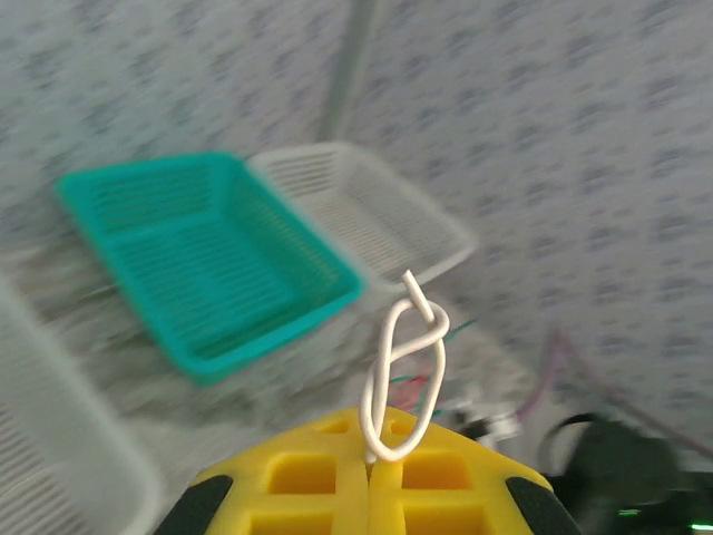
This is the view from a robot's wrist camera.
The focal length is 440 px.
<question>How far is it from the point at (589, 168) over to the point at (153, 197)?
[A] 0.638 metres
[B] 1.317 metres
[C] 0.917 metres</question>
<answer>A</answer>
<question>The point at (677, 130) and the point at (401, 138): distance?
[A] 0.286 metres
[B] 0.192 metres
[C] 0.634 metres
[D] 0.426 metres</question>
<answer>D</answer>
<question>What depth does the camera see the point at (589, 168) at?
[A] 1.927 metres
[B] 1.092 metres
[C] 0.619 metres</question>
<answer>C</answer>
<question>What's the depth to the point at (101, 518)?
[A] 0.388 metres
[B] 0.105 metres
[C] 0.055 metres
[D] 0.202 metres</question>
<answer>A</answer>
